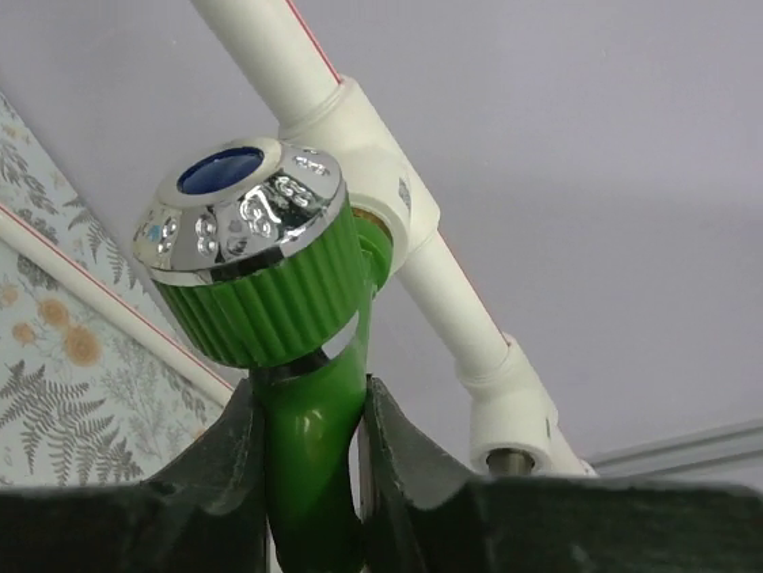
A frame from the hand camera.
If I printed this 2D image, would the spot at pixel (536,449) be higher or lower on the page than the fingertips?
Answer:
lower
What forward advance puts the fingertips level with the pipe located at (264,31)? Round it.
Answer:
0.08 meters
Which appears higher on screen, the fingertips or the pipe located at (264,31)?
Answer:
the pipe located at (264,31)
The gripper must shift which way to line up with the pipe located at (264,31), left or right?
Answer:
left
